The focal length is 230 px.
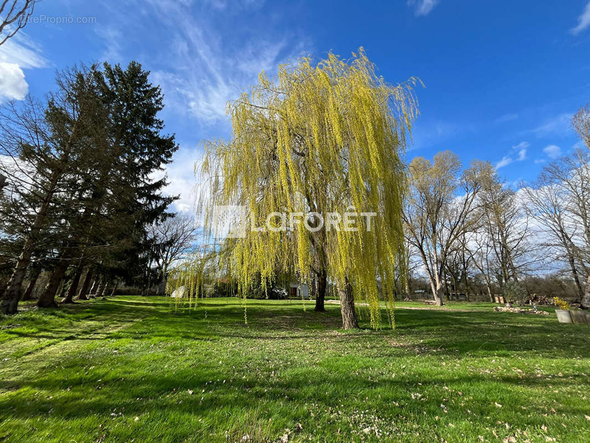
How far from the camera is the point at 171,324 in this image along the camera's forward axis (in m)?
7.91

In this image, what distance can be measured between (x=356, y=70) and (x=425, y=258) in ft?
58.4

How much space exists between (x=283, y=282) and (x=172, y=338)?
5.20 meters

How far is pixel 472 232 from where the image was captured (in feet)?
67.3

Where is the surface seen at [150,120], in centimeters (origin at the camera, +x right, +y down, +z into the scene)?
(-853, -597, 1341)

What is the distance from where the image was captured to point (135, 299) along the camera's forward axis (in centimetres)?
1884

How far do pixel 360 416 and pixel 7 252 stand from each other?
1140 centimetres

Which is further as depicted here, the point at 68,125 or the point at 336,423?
the point at 68,125

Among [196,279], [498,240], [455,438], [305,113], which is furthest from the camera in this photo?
[498,240]

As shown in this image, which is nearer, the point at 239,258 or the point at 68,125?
the point at 239,258

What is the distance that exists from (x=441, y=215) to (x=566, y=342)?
50.7ft

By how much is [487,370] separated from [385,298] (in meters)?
1.94

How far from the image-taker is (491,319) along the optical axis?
394 inches

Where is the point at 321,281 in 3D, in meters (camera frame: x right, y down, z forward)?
(1.31, 2.96, 11.28)

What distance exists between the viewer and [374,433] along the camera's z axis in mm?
2285

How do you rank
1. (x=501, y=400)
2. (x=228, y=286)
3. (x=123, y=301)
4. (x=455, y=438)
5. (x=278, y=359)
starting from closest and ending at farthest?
(x=455, y=438) < (x=501, y=400) < (x=278, y=359) < (x=228, y=286) < (x=123, y=301)

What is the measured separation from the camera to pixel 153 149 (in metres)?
13.4

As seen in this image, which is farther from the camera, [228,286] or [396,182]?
[228,286]

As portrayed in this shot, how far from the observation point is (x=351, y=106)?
491 cm

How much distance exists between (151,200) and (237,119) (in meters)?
10.5

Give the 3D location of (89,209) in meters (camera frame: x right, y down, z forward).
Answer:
(-8.08, -0.47, 8.91)

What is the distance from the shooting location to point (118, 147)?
9.53 m

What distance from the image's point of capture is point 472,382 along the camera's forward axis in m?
3.40
